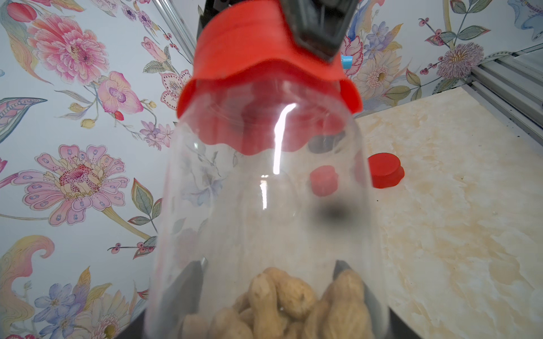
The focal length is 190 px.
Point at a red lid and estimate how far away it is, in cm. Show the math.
Location: (385, 166)
Edge pixels: (383, 153), (390, 186)
Size in the image = √((390 − 383)² + (186 − 153)²) = 34 px
Physical size ≈ 6.8 cm
Distance = focal length × physical size ÷ size in the image = 190 × 6.8 ÷ 34 = 38.0 cm
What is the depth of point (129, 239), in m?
0.41
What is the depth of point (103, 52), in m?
0.44
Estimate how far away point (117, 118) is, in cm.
44.3
